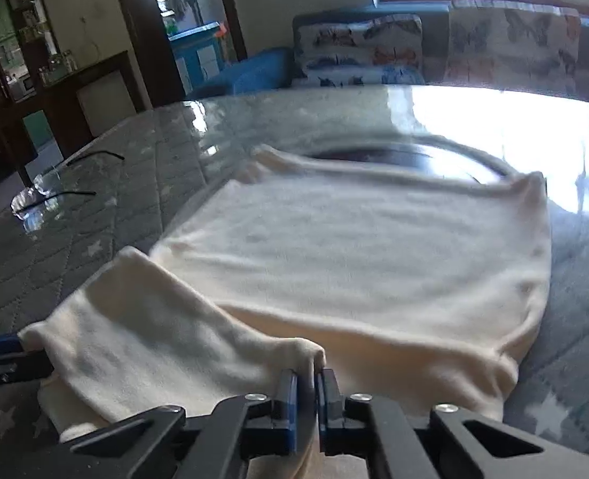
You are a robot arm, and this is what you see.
At what distance from the camera does the spot at pixel (30,62) appear, in cm? Answer: 274.6
What is the distance between the camera and the spot at pixel (556,283), in cm? Answer: 20.9
Check which of the spot at pixel (364,60) and the spot at pixel (540,308) is farther from the camera. Answer: spot at pixel (364,60)
Not the pixel distance, the real one: how far is the spot at pixel (540,308) from the spot at pixel (30,62), in cm? Answer: 397.0
What's the depth of the spot at pixel (21,434) in this frame, in cm? Answer: 19.3
Depth reading at the spot at pixel (159,275), in cm? Answer: 23.6
What depth would a depth sensor at the camera report for the spot at pixel (346,159), in cm? Answer: 39.7
